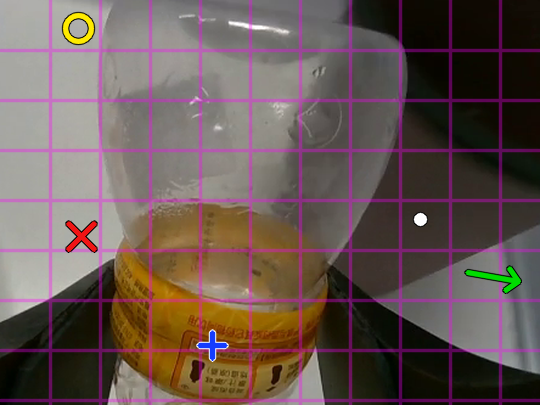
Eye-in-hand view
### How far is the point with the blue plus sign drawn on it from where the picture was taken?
about 100 mm

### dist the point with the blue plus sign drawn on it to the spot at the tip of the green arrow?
about 497 mm

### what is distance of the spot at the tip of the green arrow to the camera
about 512 mm

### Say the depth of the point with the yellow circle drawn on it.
about 511 mm

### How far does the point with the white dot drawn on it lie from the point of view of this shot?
about 276 mm

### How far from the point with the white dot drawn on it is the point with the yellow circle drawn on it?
about 426 mm

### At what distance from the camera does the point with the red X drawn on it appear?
about 406 mm

